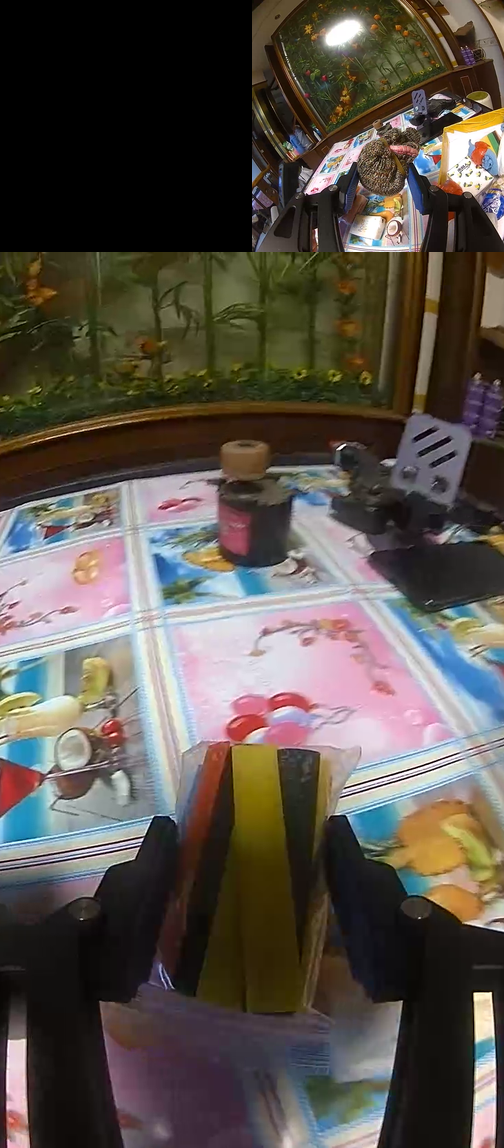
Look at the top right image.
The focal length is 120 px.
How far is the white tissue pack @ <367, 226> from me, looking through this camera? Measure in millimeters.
~155 millimeters

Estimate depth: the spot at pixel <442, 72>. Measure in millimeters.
~1093 millimeters

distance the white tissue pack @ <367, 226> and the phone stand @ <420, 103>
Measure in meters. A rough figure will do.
~0.36 meters

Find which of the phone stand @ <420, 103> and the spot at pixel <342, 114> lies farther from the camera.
The spot at pixel <342, 114>

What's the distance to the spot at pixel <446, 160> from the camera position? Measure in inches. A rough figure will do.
~7 inches

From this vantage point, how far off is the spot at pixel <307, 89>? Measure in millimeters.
~1383 millimeters

